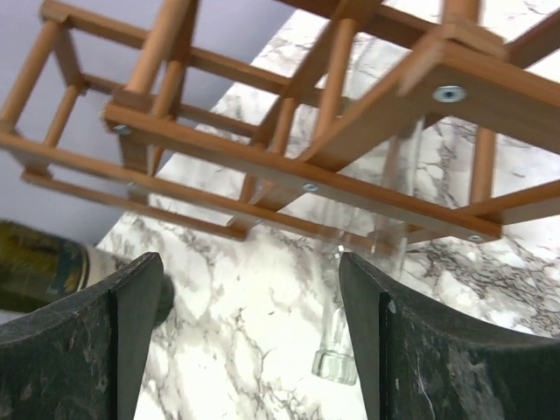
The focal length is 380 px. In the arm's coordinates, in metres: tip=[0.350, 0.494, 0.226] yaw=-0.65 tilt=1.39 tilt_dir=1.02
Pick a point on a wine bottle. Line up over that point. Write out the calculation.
Wine bottle: pixel (7, 267)
Spot straight below the gripper: (381, 339)
Gap right in the image ≈ -0.238 m
Gap up in the image ≈ 0.049 m
Image right, in the arm's axes = (cos(yaw), sin(yaw)) = (cos(-0.65), sin(-0.65)) = (0.796, -0.605)
Image up, in the arm's axes = (-sin(yaw), cos(yaw)) = (0.605, 0.796)
Move = gap right * image right + gap up * image up = -0.238 * (0.796, -0.605) + 0.049 * (0.605, 0.796) = (-0.160, 0.183) m
Target = tip + move = (0.350, 0.494) + (-0.160, 0.183) = (0.190, 0.677) m
Distance to move = sqrt((-0.160)^2 + 0.183^2) = 0.243 m
Lined up already (within 0.02 m)? 0.243 >= 0.02, so no
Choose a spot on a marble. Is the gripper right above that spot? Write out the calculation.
Marble: pixel (542, 282)
Spot straight below the gripper: (381, 339)
Gap right in the image ≈ 0.120 m
Gap up in the image ≈ 0.027 m
Image right, in the arm's axes = (cos(yaw), sin(yaw)) = (cos(-0.65), sin(-0.65)) = (0.796, -0.605)
Image up, in the arm's axes = (-sin(yaw), cos(yaw)) = (0.605, 0.796)
Move = gap right * image right + gap up * image up = 0.120 * (0.796, -0.605) + 0.027 * (0.605, 0.796) = (0.112, -0.051) m
Target = tip + move = (0.350, 0.494) + (0.112, -0.051) = (0.462, 0.443) m
Distance to move = sqrt(0.112^2 + (-0.051)^2) = 0.123 m
Lined up (within 0.02 m)? 0.123 >= 0.02, so no
